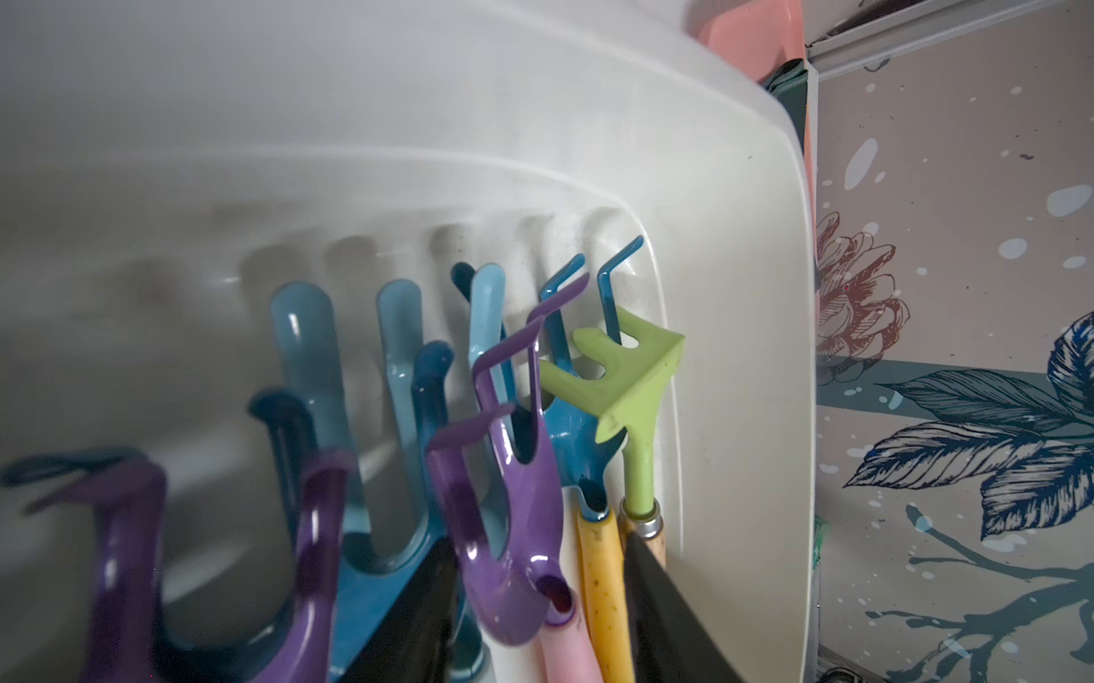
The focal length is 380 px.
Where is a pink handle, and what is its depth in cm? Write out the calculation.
Pixel: (567, 648)
Endpoints: (542, 648), (588, 636)
Apparent span = √((588 - 542)² + (648 - 636)²) = 48 px
Real span ≈ 1.8 cm
Distance from the camera = focal length × real span / apparent span = 380 × 1.8 / 48 = 14.2 cm
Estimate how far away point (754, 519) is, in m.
0.211
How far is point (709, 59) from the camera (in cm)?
8.1
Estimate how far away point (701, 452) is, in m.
0.222
